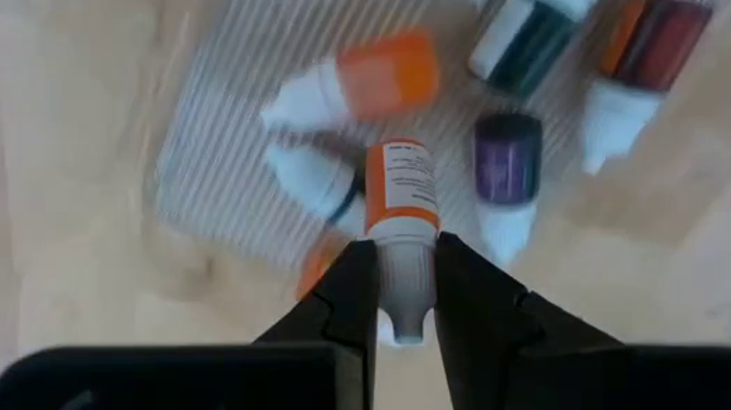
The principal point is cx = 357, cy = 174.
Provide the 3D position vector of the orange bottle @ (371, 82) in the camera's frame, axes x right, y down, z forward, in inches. (0.1, -0.9, 4.4)
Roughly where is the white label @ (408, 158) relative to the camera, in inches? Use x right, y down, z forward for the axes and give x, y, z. (0.5, -0.2, 4.4)
